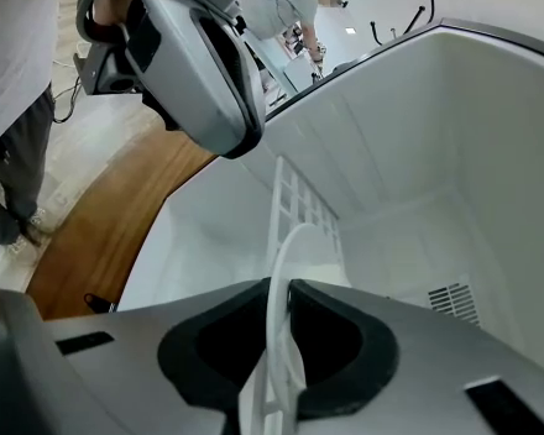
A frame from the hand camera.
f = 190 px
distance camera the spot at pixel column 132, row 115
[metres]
It's 1.190 metres away.
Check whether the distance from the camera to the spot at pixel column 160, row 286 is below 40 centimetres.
Yes
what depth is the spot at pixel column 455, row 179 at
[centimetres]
Roughly 18.3 centimetres.
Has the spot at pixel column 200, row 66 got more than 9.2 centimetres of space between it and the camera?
No
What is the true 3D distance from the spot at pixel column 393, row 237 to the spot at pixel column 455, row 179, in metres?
Close to 0.119 metres.
